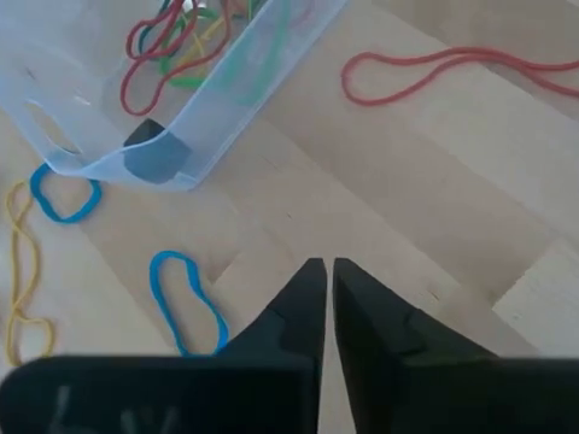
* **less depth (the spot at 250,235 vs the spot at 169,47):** The spot at 250,235
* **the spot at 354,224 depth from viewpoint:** 209 mm
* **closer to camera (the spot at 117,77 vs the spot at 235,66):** The spot at 235,66
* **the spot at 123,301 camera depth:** 252 mm
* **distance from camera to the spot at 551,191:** 179 mm
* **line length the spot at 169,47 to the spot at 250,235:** 150 mm
